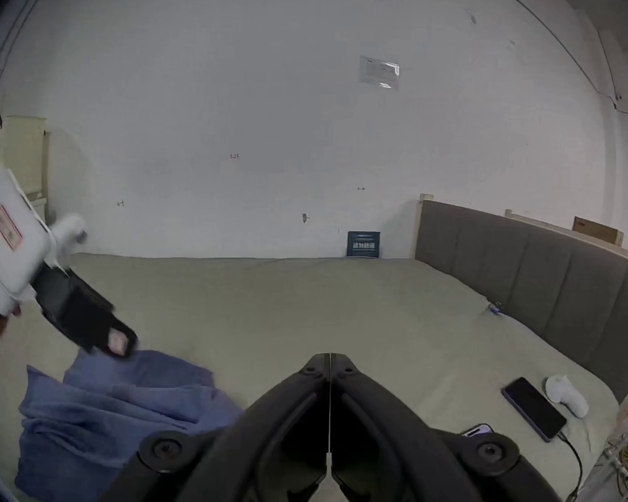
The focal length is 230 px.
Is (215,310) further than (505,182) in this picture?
No

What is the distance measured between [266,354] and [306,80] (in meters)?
1.123

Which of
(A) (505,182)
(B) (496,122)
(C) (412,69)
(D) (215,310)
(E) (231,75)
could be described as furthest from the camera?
(A) (505,182)

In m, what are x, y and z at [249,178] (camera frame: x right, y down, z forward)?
(-0.298, -0.329, 1.018)

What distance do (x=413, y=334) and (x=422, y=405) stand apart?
0.214 metres

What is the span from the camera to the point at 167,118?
868mm

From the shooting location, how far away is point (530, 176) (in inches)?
49.08

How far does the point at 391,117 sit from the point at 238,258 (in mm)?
1035

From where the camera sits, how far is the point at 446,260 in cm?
86.7

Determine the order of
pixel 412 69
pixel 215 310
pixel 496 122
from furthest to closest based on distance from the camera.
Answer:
1. pixel 496 122
2. pixel 412 69
3. pixel 215 310

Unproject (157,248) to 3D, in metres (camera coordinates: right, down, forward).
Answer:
(-0.801, -0.015, 1.030)

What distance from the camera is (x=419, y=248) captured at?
3.581 ft

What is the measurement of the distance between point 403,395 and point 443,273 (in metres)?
0.683

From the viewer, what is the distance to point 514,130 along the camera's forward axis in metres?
1.119

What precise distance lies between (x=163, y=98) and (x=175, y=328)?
1063mm

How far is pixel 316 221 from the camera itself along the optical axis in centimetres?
112.2

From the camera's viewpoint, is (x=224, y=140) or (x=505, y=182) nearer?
(x=224, y=140)

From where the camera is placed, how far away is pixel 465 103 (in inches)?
40.73

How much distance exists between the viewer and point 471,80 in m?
0.988

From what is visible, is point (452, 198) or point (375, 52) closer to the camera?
point (375, 52)

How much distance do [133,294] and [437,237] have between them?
1202 mm

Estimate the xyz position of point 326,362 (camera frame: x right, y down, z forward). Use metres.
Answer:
(0.005, 0.050, 0.097)

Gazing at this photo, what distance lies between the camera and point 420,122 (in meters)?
1.045
